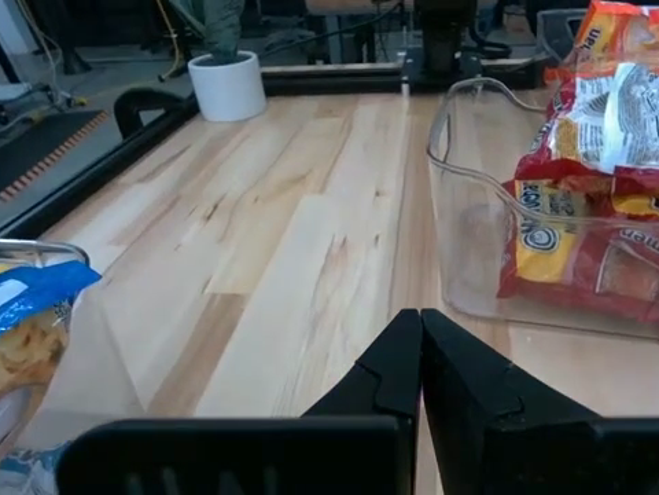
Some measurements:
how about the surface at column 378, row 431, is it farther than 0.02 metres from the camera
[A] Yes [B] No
A
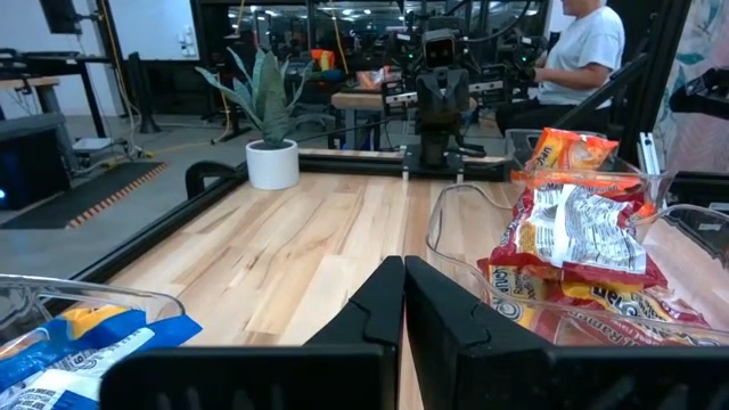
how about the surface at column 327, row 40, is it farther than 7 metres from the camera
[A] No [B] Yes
A
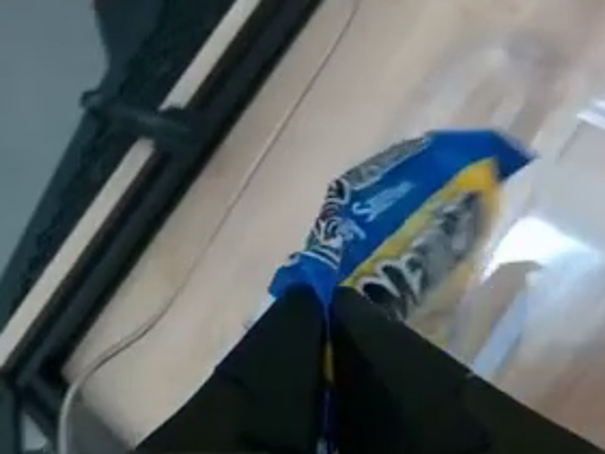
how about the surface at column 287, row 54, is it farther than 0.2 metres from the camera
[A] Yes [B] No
A
